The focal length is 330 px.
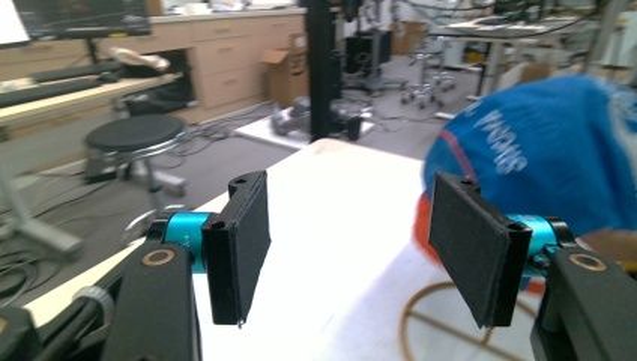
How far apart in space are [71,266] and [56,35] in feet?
3.282

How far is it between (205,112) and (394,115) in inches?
66.92

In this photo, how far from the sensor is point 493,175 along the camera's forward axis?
21.3 centimetres

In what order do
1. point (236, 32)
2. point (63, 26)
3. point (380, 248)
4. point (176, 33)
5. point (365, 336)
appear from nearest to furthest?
point (365, 336) < point (380, 248) < point (63, 26) < point (176, 33) < point (236, 32)

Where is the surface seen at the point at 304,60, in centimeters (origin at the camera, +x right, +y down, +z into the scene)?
(-13.7, -113.1, 308.3)

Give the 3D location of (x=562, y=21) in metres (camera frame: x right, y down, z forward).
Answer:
(1.297, -0.843, 1.719)

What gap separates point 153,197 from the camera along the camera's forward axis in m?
1.232

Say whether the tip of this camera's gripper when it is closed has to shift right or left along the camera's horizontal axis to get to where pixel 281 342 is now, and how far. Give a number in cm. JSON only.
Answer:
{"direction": "left", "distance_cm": 4.7}

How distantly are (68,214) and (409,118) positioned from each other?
2527mm

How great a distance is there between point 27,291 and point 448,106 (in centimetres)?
328.9

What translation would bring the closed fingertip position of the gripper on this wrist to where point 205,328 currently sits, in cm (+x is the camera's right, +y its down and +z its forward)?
(-13.0, 14.9, 22.9)

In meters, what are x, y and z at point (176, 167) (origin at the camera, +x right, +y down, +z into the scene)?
(-0.908, -0.081, 2.079)

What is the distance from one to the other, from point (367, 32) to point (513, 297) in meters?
4.383

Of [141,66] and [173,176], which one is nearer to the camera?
[141,66]

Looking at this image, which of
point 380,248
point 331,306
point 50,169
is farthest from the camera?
point 50,169

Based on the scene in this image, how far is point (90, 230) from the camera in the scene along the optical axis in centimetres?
151.9

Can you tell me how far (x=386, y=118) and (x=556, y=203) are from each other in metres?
2.802

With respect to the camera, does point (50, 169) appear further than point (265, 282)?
Yes

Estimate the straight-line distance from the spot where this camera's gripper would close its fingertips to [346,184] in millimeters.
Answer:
492

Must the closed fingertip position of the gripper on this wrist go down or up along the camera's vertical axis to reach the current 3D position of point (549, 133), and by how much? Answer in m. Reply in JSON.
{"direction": "up", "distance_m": 0.036}

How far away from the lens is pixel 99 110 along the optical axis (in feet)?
5.503

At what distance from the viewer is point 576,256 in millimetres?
67

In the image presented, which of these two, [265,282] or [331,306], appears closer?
[331,306]

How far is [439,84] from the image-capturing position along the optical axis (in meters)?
3.488

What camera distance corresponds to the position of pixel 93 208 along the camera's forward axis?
1.687m

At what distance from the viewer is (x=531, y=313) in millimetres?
348

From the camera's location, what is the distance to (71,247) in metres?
1.325
